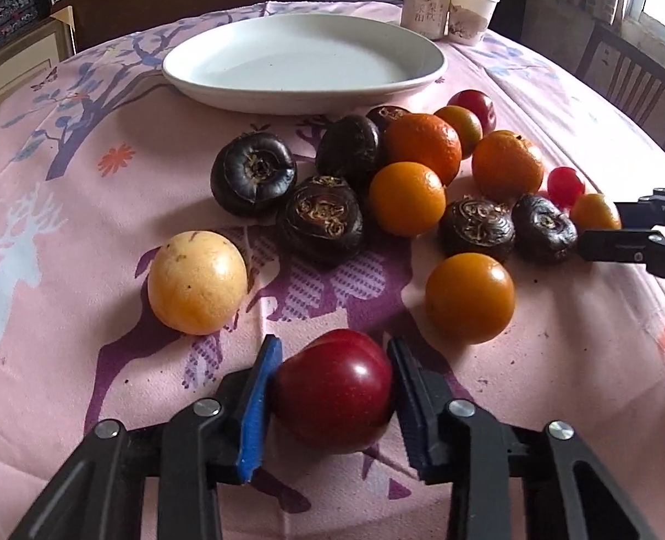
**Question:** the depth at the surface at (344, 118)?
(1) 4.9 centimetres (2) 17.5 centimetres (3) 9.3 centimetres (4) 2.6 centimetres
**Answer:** (2)

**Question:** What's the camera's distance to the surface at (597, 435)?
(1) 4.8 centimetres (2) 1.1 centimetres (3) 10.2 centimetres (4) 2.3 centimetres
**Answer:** (3)

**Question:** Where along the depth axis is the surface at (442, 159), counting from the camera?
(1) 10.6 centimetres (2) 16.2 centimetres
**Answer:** (2)

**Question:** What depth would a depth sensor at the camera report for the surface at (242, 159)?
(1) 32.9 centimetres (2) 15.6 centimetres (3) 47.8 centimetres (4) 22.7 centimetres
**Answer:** (2)

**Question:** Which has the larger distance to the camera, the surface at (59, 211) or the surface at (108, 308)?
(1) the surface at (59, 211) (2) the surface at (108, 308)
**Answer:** (1)

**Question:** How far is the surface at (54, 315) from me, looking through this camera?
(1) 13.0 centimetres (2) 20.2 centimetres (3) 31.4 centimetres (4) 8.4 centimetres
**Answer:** (1)

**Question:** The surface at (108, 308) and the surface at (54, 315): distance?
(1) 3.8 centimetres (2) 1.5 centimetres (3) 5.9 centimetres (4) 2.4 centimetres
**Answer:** (1)

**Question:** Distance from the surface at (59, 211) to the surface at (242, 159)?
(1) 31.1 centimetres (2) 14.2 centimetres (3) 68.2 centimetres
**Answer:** (2)

